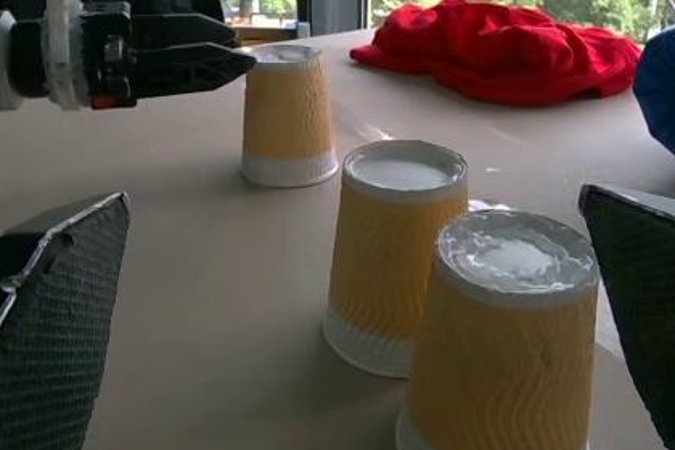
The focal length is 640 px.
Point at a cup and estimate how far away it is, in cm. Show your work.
Position in the image: (405, 187)
Endpoints: (380, 375), (411, 140)
Size in the image = √((411 - 380)² + (375 - 140)²) = 237 px
True size ≈ 10.3 cm
Depth = focal length × true size / size in the image = 640 × 10.3 / 237 = 27.8 cm
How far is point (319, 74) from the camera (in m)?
0.429
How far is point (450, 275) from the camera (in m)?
0.202
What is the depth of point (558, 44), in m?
0.572
